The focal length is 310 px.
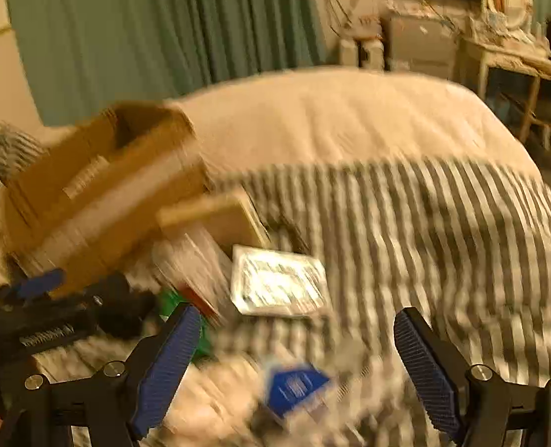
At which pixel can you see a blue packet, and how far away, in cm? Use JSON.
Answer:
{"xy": [298, 390], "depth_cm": 20.5}

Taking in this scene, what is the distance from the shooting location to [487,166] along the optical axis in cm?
30.5

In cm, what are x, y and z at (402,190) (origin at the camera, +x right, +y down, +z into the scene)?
(14.7, -3.9, 33.4)

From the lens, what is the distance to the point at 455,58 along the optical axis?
1.641 metres

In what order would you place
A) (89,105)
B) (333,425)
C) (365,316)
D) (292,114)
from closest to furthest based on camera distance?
(333,425)
(365,316)
(292,114)
(89,105)

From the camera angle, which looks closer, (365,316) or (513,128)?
(365,316)

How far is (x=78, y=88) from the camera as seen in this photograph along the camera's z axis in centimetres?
108.1

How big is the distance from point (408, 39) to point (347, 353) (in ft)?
6.285

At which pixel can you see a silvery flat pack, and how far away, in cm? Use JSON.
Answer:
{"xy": [280, 281], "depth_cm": 30.4}

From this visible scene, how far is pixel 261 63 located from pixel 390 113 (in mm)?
2012

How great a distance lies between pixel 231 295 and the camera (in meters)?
0.284

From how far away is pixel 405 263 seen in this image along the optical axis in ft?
0.977

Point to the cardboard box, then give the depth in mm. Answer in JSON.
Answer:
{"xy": [99, 192], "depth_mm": 297}

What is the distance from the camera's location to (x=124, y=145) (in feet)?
1.668

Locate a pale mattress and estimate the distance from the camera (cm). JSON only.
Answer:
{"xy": [348, 117], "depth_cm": 48.9}

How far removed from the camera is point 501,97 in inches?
59.03

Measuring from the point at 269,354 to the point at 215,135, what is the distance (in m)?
0.373

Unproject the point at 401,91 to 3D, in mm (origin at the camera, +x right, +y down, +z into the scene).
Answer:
(253, -271, 546)

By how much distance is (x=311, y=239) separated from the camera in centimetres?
35.9

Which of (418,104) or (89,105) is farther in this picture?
(89,105)

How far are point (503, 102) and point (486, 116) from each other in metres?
1.613
